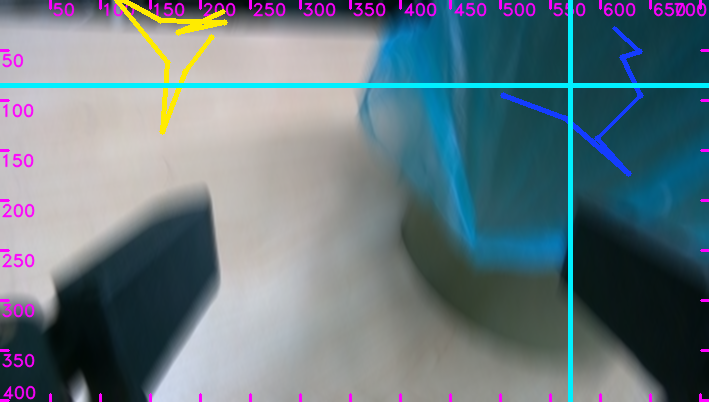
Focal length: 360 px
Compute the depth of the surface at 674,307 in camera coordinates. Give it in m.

Roughly 0.064 meters from the viewpoint.

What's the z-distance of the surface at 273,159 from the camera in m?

That's 0.285 meters.

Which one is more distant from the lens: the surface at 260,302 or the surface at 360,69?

My answer is the surface at 360,69.

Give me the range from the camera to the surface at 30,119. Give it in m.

The camera is 0.254 meters from the surface at 30,119.

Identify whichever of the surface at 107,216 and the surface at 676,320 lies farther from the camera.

The surface at 107,216, by depth.

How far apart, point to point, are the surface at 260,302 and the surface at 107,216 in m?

roughly 0.105 meters

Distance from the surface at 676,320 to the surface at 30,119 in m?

roughly 0.352 meters

